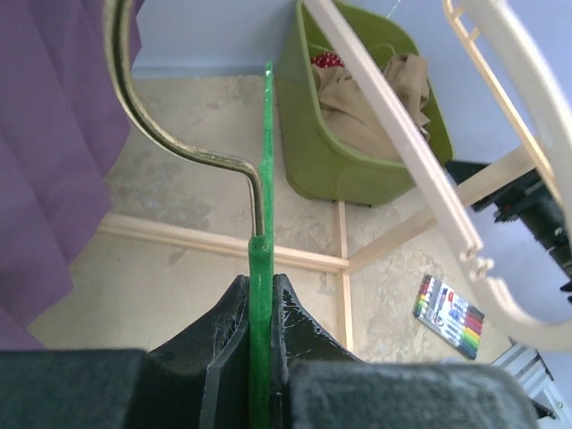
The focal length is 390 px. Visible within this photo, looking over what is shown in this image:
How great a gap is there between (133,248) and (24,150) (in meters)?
0.323

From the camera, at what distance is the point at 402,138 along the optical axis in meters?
0.285

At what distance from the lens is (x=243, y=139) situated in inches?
27.70

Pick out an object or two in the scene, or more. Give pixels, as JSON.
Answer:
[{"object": "bare green hanger", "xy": [267, 134]}]

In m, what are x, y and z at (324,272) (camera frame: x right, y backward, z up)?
(0.065, -0.642, -0.096)

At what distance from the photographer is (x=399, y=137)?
28.7cm

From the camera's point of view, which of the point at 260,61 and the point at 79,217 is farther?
the point at 260,61

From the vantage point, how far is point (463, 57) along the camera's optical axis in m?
0.760

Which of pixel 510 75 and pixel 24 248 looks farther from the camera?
pixel 24 248

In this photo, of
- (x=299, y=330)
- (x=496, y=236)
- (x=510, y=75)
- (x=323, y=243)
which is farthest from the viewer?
(x=496, y=236)

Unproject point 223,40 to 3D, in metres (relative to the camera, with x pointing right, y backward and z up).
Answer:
(-0.117, -0.725, 0.328)

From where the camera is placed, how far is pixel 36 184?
9.68 inches

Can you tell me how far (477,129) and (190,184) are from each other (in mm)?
569

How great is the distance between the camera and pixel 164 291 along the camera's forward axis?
0.522 meters

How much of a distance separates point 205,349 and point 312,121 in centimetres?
53.3

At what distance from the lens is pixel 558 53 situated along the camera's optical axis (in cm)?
62.7

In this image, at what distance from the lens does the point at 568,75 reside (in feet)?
2.037

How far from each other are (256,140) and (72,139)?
45.5 centimetres
